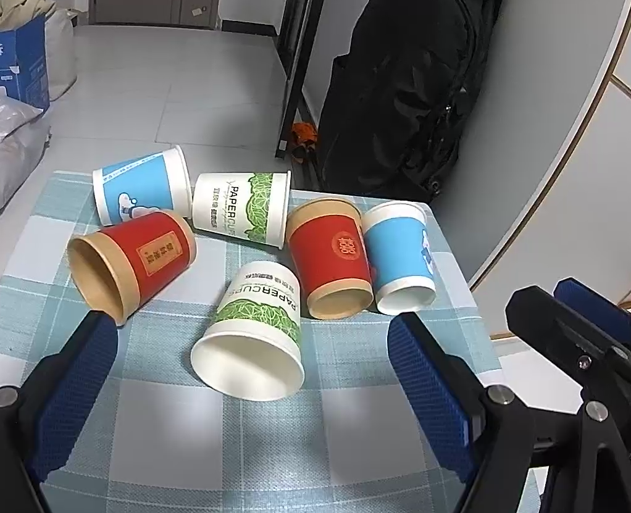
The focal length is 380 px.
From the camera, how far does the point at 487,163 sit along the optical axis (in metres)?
0.49

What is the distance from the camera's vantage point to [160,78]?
4.560ft

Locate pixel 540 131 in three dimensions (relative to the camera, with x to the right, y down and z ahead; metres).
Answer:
(0.283, -0.141, 0.391)

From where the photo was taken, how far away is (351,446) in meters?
0.24

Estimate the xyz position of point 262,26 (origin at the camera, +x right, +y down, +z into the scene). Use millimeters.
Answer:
(-287, -1433, 2060)

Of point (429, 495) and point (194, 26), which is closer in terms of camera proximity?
point (429, 495)

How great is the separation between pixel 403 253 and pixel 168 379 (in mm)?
202

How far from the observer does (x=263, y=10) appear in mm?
1984

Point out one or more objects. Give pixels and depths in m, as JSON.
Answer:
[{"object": "green-and-white cup", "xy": [255, 332], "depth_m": 0.208}, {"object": "blue checked cloth", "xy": [252, 477], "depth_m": 0.208}, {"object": "red-and-tan cup", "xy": [132, 264], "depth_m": 0.223}, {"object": "black backpack", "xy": [407, 82], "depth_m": 0.443}, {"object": "blue bunny cup", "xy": [401, 258], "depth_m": 0.304}]

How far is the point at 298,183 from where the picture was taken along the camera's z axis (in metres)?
1.10

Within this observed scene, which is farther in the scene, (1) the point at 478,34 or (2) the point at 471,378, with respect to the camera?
(1) the point at 478,34

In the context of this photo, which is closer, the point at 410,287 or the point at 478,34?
the point at 410,287

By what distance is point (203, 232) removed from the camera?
13.24 inches

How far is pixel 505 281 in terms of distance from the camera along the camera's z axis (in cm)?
55.9

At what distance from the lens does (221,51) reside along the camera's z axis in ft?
5.74

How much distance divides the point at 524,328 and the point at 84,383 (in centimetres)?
13.7

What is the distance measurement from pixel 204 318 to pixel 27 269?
15.5 centimetres

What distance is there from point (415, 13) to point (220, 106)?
42.44 inches
